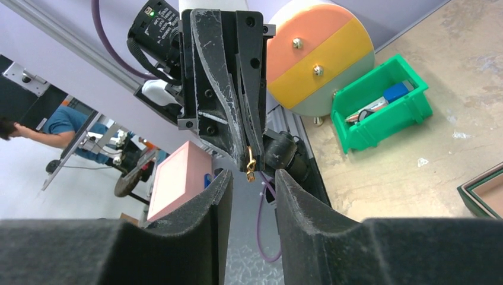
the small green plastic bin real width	178 millimetres.
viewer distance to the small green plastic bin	484 millimetres.
